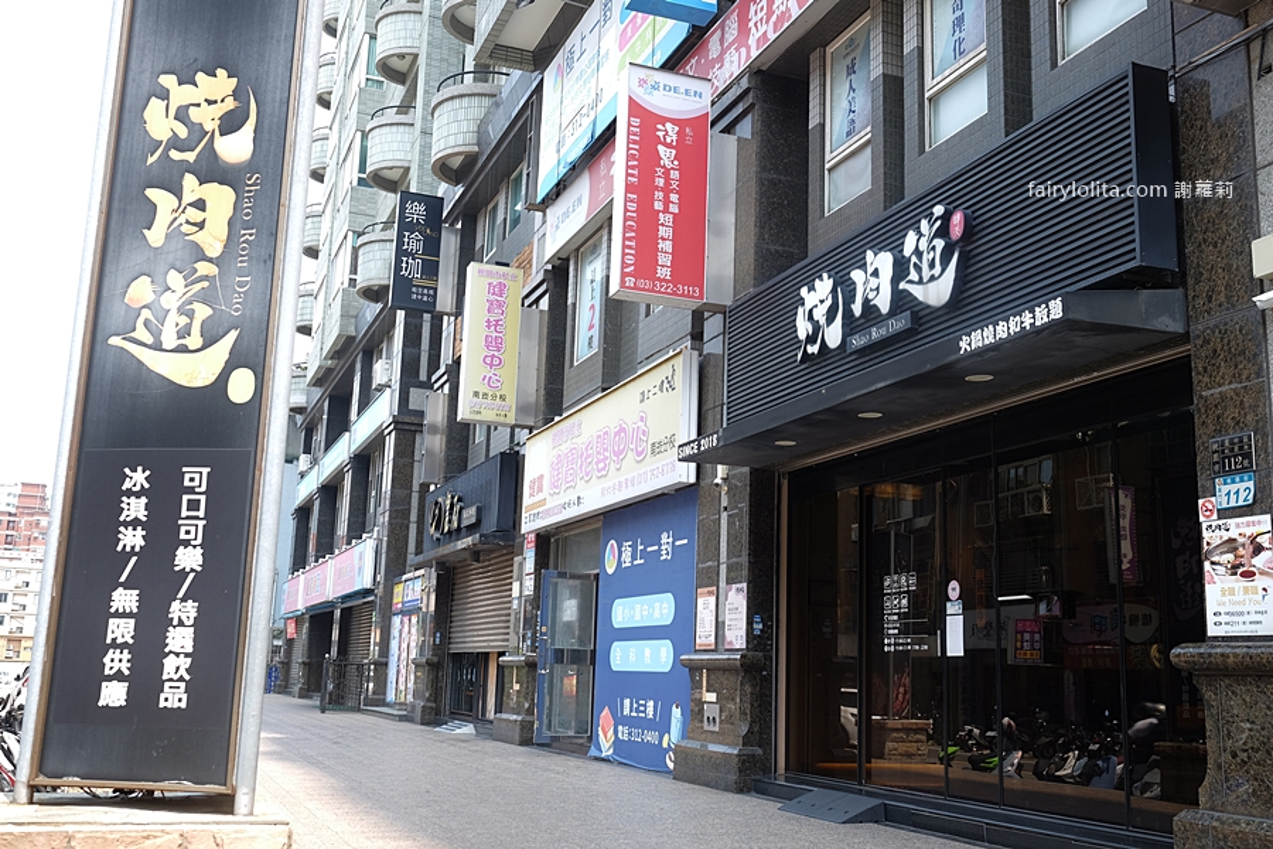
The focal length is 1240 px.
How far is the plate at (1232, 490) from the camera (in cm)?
641.1
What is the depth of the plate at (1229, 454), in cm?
644.6
